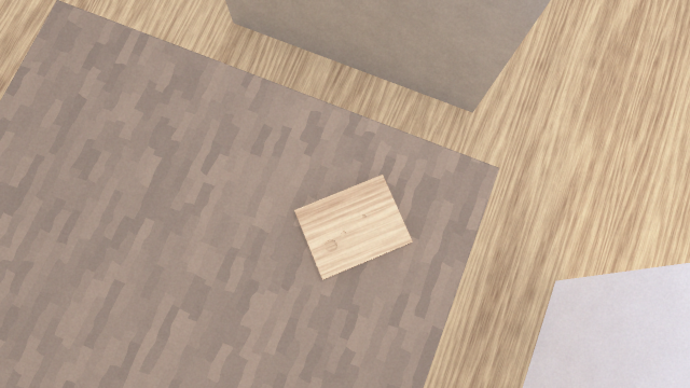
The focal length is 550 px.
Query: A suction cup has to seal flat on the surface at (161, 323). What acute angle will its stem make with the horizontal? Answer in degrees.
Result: 90°.
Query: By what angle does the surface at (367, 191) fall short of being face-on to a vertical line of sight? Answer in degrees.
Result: 0°.
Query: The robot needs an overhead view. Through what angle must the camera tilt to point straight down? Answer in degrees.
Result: 12°.
